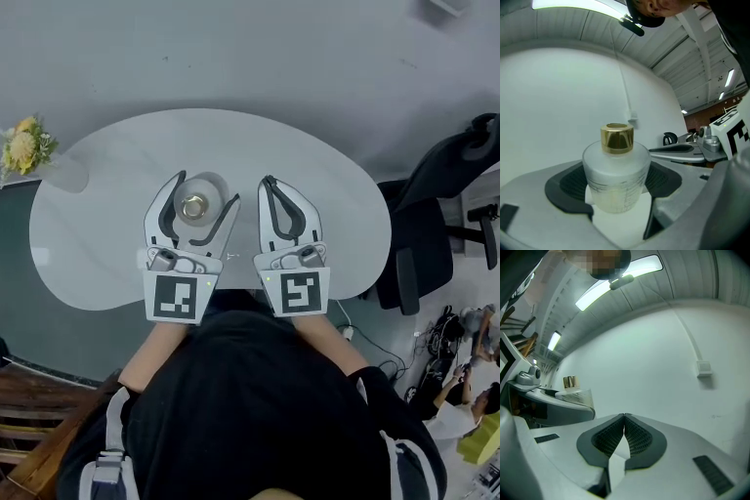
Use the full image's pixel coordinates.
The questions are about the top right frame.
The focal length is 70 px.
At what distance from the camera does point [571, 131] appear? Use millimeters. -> Estimated at 349 millimeters.
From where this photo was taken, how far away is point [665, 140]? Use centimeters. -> It's 79.5 centimeters away.
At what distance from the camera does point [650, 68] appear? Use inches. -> Roughly 53.1 inches.
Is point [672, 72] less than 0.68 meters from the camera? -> nope
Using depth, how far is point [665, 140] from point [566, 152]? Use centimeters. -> Roughly 92.0 centimeters in a straight line.
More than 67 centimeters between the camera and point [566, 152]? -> nope
